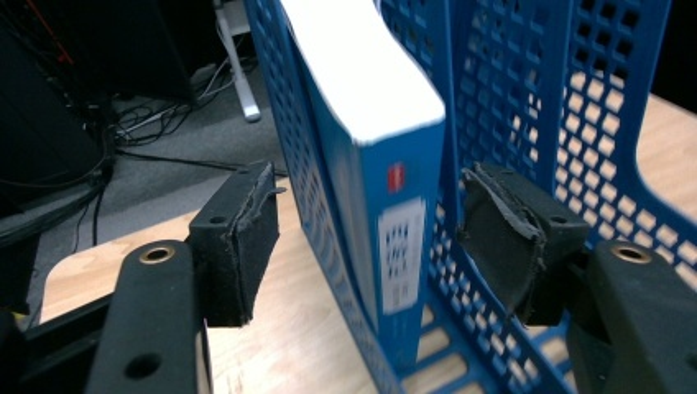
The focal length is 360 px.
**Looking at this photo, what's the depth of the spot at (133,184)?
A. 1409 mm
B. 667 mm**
A. 1409 mm

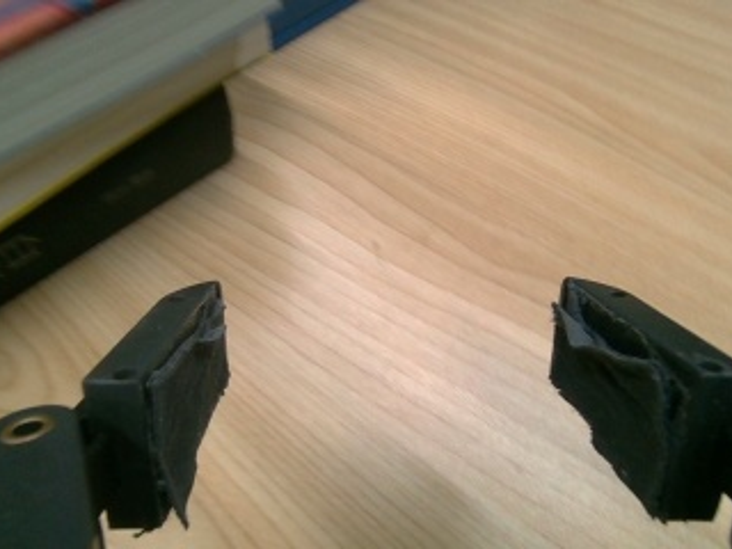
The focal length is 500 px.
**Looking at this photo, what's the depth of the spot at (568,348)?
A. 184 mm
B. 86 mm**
B. 86 mm

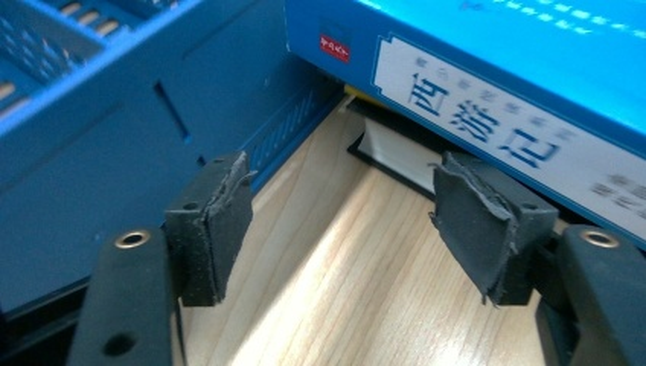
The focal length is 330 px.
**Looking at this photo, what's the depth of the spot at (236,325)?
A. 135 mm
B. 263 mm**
A. 135 mm

